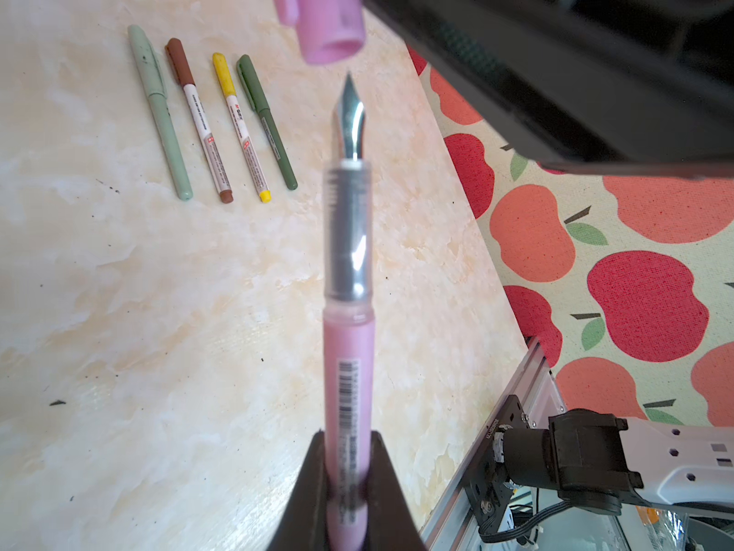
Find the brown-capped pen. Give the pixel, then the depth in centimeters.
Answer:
(201, 122), 24.8 centimeters

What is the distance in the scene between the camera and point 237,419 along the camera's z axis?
0.215 meters

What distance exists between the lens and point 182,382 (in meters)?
0.197

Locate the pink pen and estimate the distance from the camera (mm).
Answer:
(348,343), 64 mm

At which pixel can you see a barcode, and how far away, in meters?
[348,391], 0.067 meters

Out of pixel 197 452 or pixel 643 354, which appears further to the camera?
pixel 643 354

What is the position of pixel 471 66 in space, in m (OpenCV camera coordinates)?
(0.021, -0.040, 0.064)

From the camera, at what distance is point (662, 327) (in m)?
0.562

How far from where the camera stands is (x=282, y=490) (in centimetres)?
22.4

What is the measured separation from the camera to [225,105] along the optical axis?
0.283 m

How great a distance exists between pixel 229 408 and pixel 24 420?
104 mm

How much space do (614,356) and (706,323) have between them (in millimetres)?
131

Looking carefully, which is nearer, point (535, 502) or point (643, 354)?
point (535, 502)

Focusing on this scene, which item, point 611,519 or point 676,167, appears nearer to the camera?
point 676,167

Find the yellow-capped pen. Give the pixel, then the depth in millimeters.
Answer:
[241,128], 278 millimeters

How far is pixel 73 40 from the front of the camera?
0.204 meters

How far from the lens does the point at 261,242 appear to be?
269 mm

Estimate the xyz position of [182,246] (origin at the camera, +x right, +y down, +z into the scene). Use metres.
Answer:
(-0.138, -0.020, 0.220)

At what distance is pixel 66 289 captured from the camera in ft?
0.547

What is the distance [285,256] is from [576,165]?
243 millimetres

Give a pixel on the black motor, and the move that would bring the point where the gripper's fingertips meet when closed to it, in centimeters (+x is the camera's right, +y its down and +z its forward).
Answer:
(578, 458), offset (23.5, 13.5, 26.1)

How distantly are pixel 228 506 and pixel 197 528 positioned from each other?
0.77 inches
